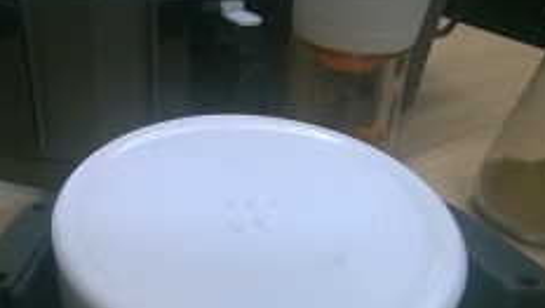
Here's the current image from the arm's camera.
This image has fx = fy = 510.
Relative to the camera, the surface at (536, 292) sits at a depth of 7cm.
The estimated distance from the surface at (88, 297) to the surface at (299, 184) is 4cm.
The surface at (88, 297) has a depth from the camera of 6cm.
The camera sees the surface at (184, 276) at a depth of 6cm.
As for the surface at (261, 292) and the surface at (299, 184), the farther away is the surface at (299, 184).
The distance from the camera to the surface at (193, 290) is 6cm.
